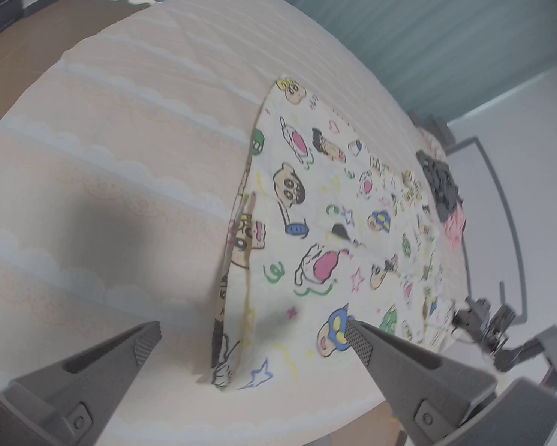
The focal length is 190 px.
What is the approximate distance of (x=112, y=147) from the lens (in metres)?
0.101

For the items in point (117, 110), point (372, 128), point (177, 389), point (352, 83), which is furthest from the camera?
point (352, 83)

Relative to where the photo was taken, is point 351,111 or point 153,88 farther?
point 351,111

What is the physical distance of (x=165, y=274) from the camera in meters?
0.103

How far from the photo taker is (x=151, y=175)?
0.115m

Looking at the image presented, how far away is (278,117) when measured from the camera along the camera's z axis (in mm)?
223

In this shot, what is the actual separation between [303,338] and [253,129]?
19.9cm

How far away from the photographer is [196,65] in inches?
6.88

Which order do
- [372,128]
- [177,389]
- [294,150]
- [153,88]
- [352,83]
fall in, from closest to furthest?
[177,389]
[153,88]
[294,150]
[372,128]
[352,83]

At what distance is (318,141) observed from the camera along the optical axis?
25.8 centimetres

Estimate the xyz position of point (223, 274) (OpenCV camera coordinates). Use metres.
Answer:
(-0.036, 0.034, 0.122)

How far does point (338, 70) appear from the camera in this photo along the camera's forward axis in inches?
18.91

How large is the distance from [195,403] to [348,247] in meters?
0.185

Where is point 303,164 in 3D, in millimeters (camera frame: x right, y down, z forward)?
(28, -65, 212)

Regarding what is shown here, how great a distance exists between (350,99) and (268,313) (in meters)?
0.509

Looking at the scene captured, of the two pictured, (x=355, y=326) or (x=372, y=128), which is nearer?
(x=355, y=326)

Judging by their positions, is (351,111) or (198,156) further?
(351,111)

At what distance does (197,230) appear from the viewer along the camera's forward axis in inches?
4.90

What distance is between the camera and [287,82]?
10.49 inches

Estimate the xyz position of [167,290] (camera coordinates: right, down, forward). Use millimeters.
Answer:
(-65, 41, 100)

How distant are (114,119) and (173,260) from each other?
0.119 m

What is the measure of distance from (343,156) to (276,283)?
234 millimetres

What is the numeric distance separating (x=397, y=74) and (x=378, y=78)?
0.159 meters
